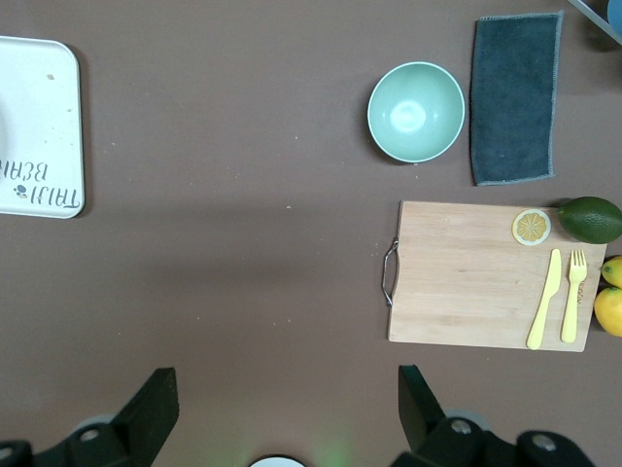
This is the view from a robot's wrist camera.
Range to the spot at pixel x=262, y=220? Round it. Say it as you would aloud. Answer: sixty centimetres
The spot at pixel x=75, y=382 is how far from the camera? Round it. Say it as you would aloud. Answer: sixty-seven centimetres
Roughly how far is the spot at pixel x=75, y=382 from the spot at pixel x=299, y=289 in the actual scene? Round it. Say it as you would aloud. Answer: forty-five centimetres
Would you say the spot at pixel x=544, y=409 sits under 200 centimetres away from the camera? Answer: yes
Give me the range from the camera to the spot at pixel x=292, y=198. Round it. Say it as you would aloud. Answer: sixty centimetres
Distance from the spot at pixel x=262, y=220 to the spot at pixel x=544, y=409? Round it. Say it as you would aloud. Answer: fifty-nine centimetres
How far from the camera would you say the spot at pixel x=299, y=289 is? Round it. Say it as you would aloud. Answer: sixty-three centimetres
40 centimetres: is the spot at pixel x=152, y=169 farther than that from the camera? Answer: yes
